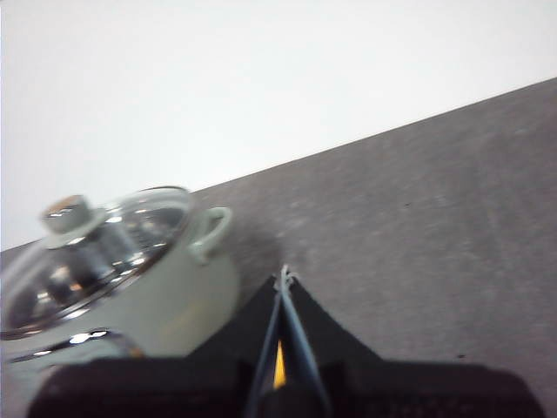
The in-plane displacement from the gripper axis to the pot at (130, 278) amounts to 5 in left and 4 in down.
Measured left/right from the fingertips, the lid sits 8 in left.
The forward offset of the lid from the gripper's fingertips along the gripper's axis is 13 in.
